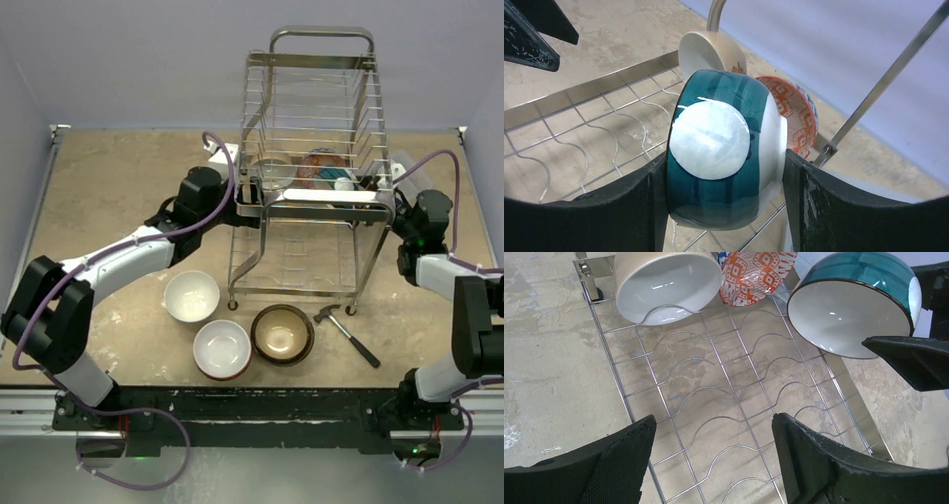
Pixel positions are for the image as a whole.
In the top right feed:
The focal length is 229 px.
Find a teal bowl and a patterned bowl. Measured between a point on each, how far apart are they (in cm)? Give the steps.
Teal bowl: at (719, 173), depth ≈ 11.5 cm
Patterned bowl: at (795, 113), depth ≈ 30.4 cm
Gap across the image ≈ 10.2 cm
Depth gap = 30.4 - 11.5 = 18.9 cm
Straight-line distance = √(gap across the image² + depth gap²) = √(10.2² + 18.9²) = 21.5 cm
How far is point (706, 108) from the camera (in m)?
0.120
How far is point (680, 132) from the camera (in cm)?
11.6
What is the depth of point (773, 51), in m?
0.527
